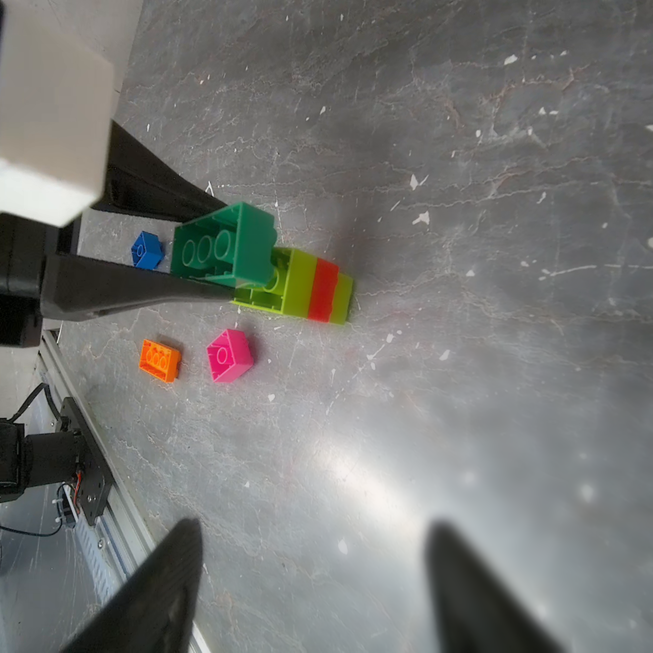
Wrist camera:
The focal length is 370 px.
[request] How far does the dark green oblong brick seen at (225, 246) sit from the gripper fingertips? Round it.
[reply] 0.12 m
